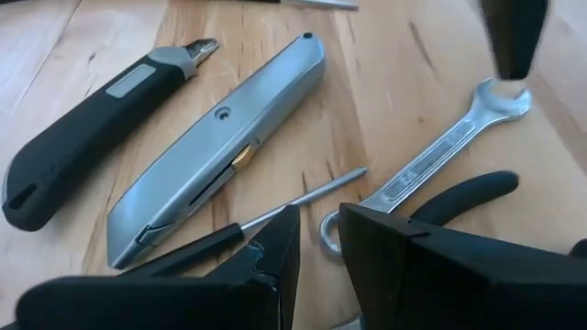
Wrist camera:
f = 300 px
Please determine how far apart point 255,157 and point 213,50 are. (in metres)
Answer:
Straight line: 0.099 m.
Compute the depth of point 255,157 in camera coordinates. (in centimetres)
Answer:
Roughly 15.2 cm.
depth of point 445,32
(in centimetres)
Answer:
18.4 cm.
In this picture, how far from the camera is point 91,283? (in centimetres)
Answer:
Depth: 3.5 cm.
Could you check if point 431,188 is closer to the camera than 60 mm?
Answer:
No
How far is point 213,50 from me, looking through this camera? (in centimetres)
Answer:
20.5 cm from the camera.
